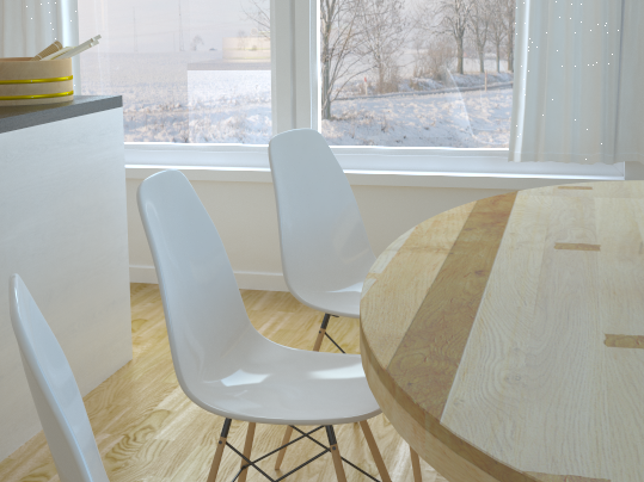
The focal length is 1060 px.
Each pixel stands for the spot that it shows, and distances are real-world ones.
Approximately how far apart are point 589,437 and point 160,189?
1.14 m

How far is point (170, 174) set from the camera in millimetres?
2203

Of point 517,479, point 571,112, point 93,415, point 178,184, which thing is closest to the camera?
point 517,479

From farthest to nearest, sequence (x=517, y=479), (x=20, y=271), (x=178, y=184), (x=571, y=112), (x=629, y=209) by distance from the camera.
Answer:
(x=571, y=112) > (x=20, y=271) > (x=629, y=209) > (x=178, y=184) > (x=517, y=479)

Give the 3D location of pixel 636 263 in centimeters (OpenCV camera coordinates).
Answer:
(61, 4, 210)

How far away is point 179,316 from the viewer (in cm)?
211

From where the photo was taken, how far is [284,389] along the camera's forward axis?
222 centimetres

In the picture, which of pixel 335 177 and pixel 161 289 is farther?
pixel 335 177

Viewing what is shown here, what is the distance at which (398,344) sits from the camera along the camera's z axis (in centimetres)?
160

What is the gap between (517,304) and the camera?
1815 mm

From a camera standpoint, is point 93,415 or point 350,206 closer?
point 350,206

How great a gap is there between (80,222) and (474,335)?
1.97 meters

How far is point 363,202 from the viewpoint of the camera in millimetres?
4541

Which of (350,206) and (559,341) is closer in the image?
(559,341)

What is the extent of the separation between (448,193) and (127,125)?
59.4 inches

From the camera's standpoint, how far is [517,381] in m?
1.45

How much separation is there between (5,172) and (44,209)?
0.26 meters

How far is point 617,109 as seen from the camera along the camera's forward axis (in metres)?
4.15

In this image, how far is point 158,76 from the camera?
4732 millimetres

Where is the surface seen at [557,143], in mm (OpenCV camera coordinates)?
(914, -382, 4189)

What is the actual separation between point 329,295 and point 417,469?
0.51m

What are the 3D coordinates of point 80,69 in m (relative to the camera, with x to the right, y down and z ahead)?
(-1.12, -0.80, 4.81)

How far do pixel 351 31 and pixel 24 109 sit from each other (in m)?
1.79
